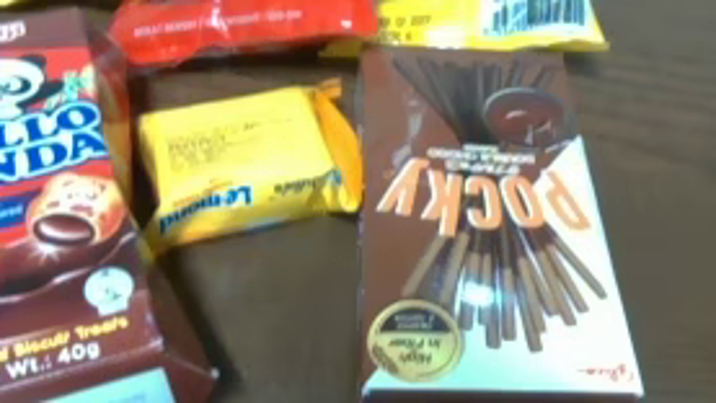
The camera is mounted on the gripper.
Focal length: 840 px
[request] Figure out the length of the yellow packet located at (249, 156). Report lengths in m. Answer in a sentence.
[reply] The overall length of the yellow packet located at (249, 156) works out to 0.065 m.
